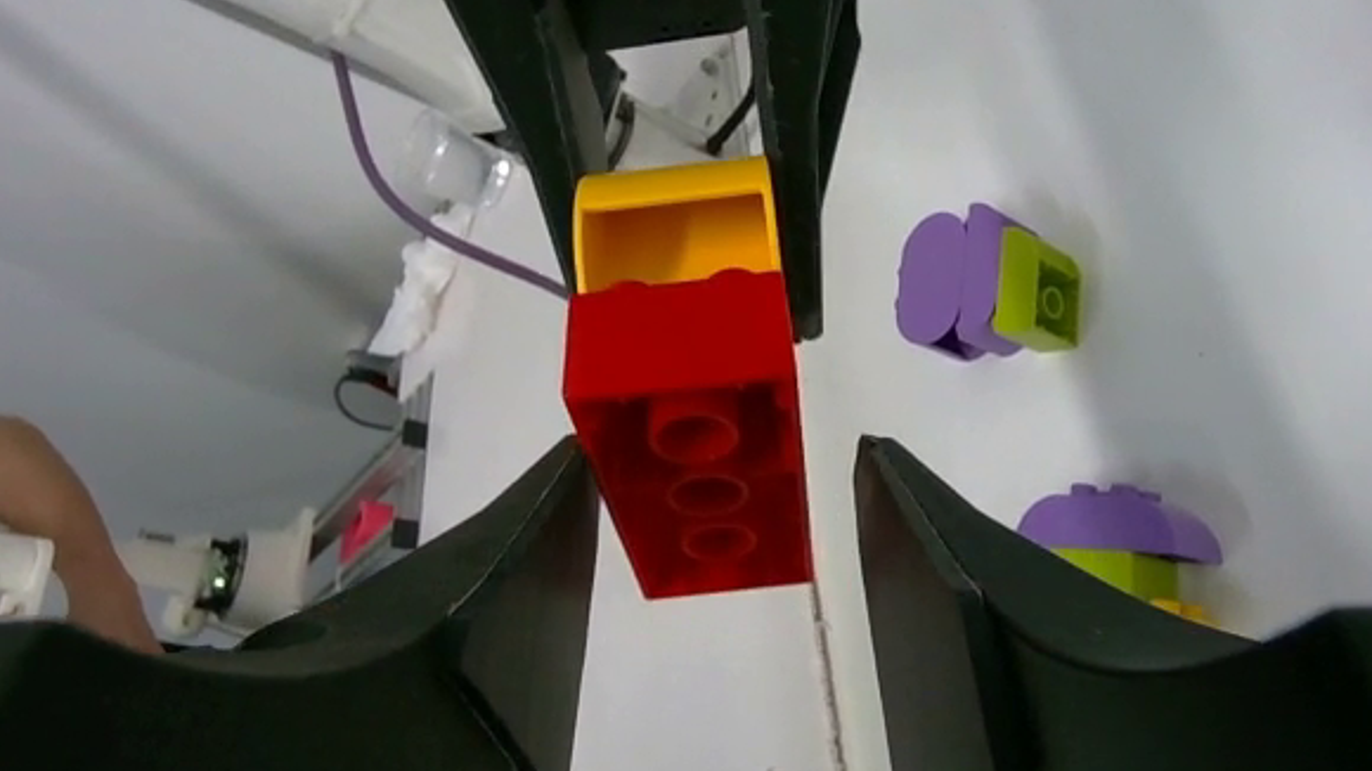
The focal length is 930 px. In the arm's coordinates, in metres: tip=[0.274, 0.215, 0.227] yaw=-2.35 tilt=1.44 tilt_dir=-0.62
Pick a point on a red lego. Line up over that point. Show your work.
Red lego: at (677, 393)
Going straight down, the gripper lands at: (1322, 633)
Gap right in the picture: about 0.017 m, ignoring height (the point only appears left of the landing spot because of the viewpoint)
Gap up in the picture: about -0.002 m
Picture right, in the arm's axes = (cos(yaw), sin(yaw)) = (cos(-2.35), sin(-2.35)) = (-0.703, -0.711)
Picture up, in the arm's axes = (-sin(yaw), cos(yaw)) = (0.711, -0.703)
Move = gap right * picture right + gap up * picture up = 0.017 * (-0.703, -0.711) + (-0.002) * (0.711, -0.703) = (-0.013, -0.011) m
Goal = tip + move = (0.274, 0.215) + (-0.013, -0.011) = (0.261, 0.204) m
Length of the move = sqrt((-0.013)^2 + (-0.011)^2) = 0.017 m
Lined up before the move (within 0.02 m)? 0.017 < 0.02, so yes
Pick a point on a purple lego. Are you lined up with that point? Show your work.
Purple lego: at (1124, 519)
Going straight down, the gripper lands at: (1322, 633)
Gap right in the picture: about -0.041 m
Gap up in the picture: about 0.041 m
Picture right, in the arm's axes = (cos(yaw), sin(yaw)) = (cos(-2.35), sin(-2.35)) = (-0.703, -0.711)
Picture up, in the arm's axes = (-sin(yaw), cos(yaw)) = (0.711, -0.703)
Move = gap right * picture right + gap up * picture up = -0.041 * (-0.703, -0.711) + 0.041 * (0.711, -0.703) = (0.058, 0.000) m
Goal = tip + move = (0.274, 0.215) + (0.058, 0.000) = (0.332, 0.215) m
Length of the move = sqrt(0.058^2 + 0.000^2) = 0.058 m
Lined up (within 0.02 m)? 0.058 >= 0.02, so no
